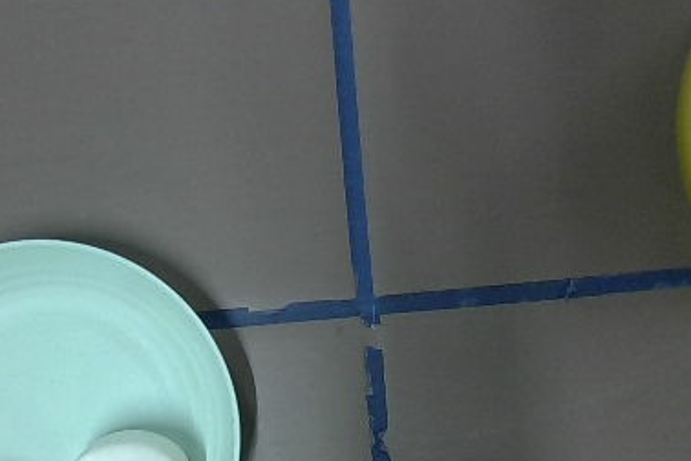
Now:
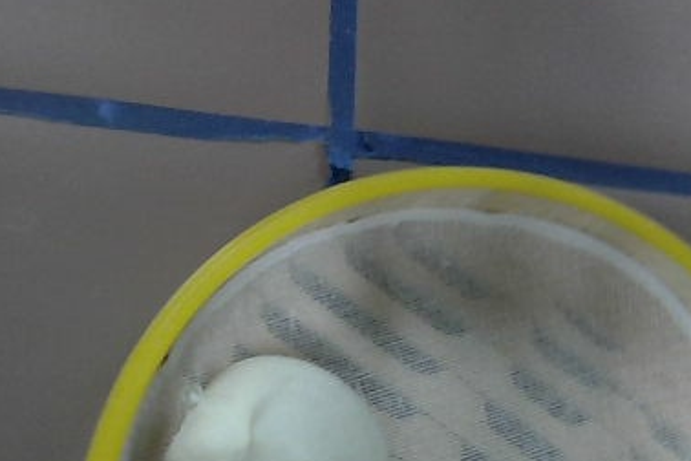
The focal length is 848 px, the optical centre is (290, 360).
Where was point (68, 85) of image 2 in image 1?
out of view
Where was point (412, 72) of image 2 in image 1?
out of view
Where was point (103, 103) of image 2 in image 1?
out of view
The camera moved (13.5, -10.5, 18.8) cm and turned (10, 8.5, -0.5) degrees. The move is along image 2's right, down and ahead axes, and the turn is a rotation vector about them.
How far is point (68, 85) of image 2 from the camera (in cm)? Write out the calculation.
In image 1: out of view, so can't triangulate
Depth by eye ≈ 29.8 cm
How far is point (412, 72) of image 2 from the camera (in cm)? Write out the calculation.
In image 1: out of view, so can't triangulate
Depth by eye ≈ 31.5 cm
